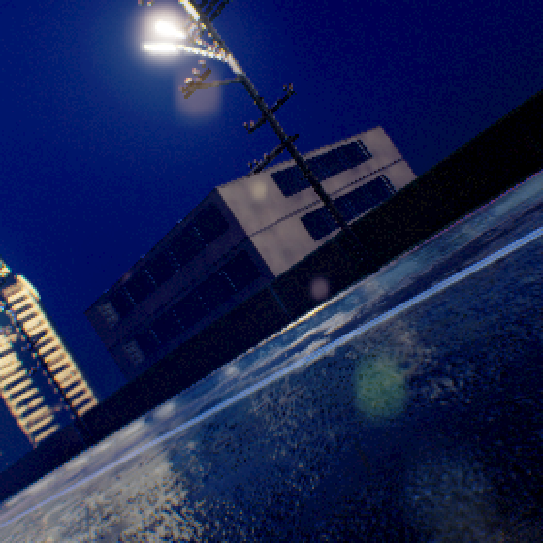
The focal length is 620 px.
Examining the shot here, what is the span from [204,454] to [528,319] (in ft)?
12.0

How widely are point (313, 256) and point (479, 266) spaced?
10908mm

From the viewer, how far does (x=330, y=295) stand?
55.8 ft

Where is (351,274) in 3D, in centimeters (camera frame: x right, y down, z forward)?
(214, 4, 1635)

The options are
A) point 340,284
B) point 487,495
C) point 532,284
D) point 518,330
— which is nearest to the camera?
point 487,495

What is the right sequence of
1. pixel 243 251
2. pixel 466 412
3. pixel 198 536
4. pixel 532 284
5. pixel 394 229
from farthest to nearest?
pixel 243 251 → pixel 394 229 → pixel 532 284 → pixel 198 536 → pixel 466 412

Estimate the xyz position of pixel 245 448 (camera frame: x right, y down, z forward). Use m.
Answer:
(-0.20, 1.39, 5.02)

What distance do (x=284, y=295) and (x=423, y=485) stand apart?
51.5ft

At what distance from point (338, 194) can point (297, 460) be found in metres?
35.5

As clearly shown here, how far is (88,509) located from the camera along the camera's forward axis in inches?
308

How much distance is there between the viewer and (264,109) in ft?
51.4

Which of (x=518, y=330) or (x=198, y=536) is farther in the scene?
(x=198, y=536)

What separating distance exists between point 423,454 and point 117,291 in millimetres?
38652

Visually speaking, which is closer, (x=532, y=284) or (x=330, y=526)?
(x=330, y=526)

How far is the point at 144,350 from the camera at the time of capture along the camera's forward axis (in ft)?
135

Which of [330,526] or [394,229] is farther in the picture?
[394,229]

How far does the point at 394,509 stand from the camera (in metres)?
2.24

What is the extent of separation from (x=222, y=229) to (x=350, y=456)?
30657mm

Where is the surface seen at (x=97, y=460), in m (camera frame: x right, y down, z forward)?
(-4.21, 4.55, 15.55)

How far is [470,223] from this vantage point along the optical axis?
11.2 metres

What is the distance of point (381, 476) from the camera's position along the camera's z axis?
2.62 metres

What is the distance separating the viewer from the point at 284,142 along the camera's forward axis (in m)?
15.5

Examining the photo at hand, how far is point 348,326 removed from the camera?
8.35 metres
